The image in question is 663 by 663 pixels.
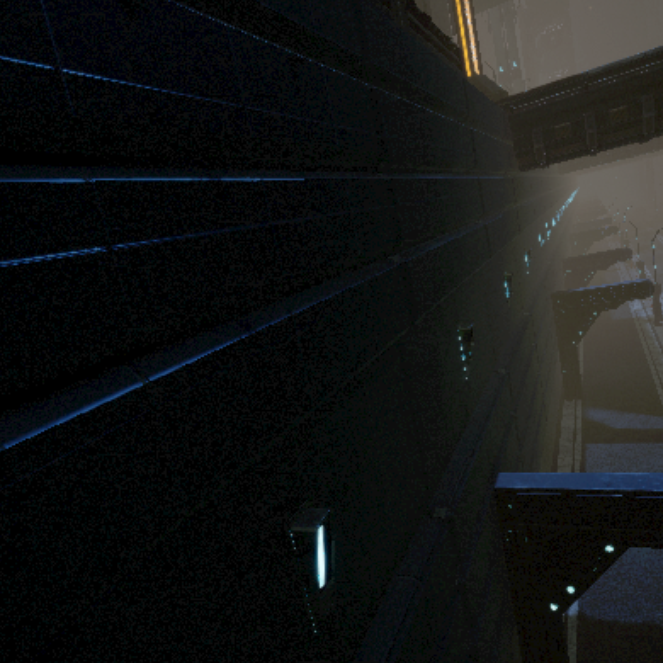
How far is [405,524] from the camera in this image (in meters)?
5.96

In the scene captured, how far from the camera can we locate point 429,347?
764cm

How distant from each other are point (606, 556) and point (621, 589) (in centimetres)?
574

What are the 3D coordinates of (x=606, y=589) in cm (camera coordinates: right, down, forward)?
(645, 618, 1362)

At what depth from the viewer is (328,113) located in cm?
484

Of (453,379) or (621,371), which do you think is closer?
(453,379)

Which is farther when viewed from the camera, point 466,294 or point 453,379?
point 466,294

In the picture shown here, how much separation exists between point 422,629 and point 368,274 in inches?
140

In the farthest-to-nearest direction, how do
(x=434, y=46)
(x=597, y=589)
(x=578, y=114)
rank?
(x=578, y=114) → (x=597, y=589) → (x=434, y=46)

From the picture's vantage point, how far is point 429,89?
8.45m

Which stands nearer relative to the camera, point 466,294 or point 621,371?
point 466,294

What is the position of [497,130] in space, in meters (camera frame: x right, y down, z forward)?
(4.16, -5.14, 15.08)

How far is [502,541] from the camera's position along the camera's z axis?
943cm

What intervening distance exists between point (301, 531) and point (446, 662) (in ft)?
11.3

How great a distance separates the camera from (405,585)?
5540 millimetres

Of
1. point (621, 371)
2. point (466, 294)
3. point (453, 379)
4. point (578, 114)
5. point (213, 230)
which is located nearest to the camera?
point (213, 230)

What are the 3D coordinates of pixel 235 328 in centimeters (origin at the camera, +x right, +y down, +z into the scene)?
(-59, -1, 323)

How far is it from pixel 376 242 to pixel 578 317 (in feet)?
72.2

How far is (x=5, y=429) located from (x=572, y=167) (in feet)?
158

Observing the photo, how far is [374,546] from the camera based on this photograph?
5.13m

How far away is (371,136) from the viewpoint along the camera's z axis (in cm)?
580

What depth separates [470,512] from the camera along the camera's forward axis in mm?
7718

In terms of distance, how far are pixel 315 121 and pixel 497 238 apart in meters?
9.15
